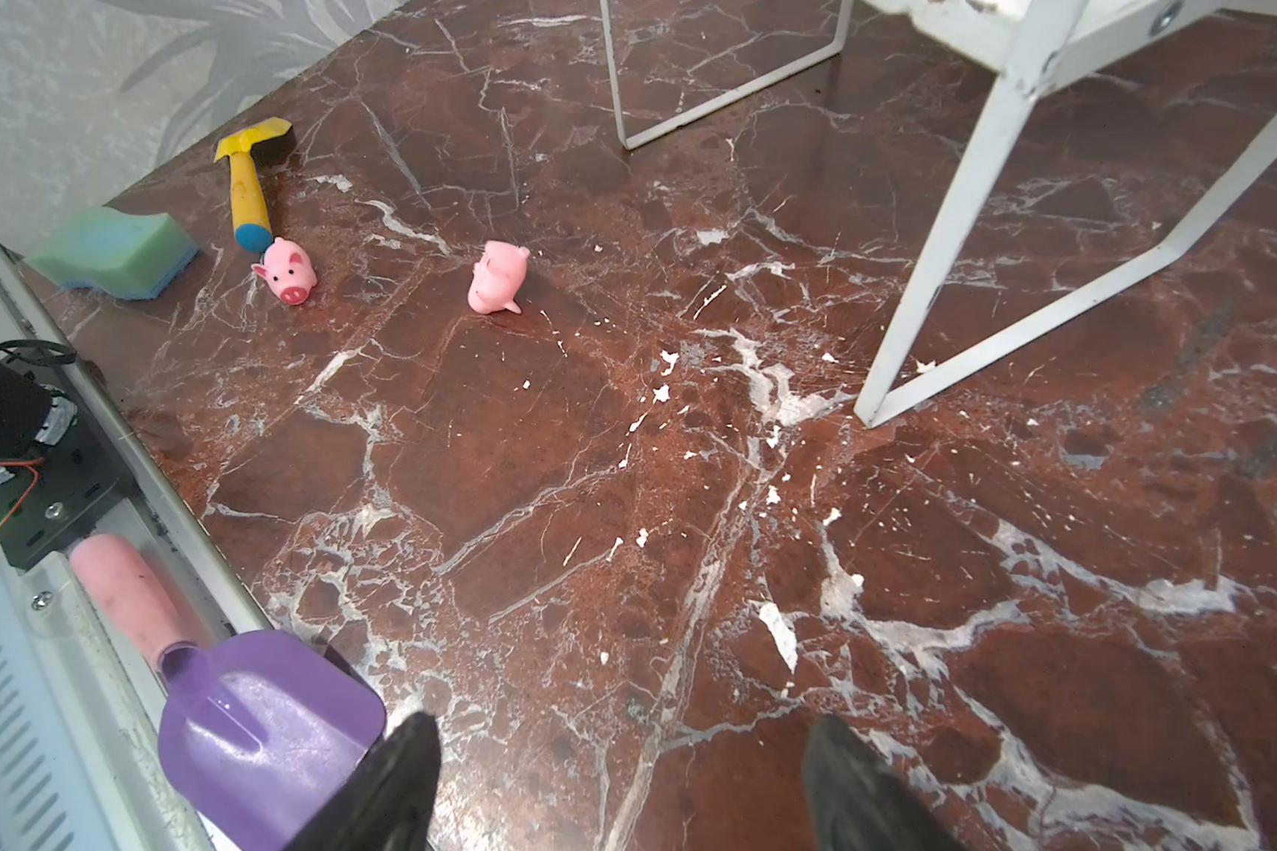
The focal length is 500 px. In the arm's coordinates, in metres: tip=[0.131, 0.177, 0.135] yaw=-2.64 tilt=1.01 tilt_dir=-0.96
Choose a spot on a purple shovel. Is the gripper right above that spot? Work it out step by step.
Purple shovel: pixel (267, 725)
Going straight down, the gripper lands at: (667, 752)
Error right in the picture ≈ -0.168 m
Error up in the picture ≈ 0.011 m
Picture right, in the arm's axes = (cos(yaw), sin(yaw)) = (cos(-2.64), sin(-2.64)) = (-0.877, -0.481)
Picture up, in the arm's axes = (-sin(yaw), cos(yaw)) = (0.481, -0.877)
Move = error right × picture right + error up × picture up = -0.168 × (-0.877, -0.481) + 0.011 × (0.481, -0.877) = (0.153, 0.071) m
Goal = tip + move = (0.131, 0.177) + (0.153, 0.071) = (0.284, 0.248) m
Distance to move = √(0.153² + 0.071²) = 0.169 m
Lined up (within 0.02 m)? 0.169 ≥ 0.02, so no
